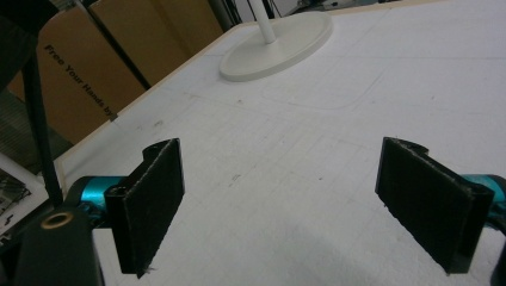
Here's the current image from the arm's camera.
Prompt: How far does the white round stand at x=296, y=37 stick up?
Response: It's 1.6 cm tall.

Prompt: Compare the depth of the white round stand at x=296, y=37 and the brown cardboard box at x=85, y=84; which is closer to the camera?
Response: The white round stand is closer to the camera.

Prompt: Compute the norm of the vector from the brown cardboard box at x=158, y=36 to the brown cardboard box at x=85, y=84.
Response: The distance is about 59.7 cm.

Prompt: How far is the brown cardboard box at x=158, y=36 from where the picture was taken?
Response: 187.1 cm.

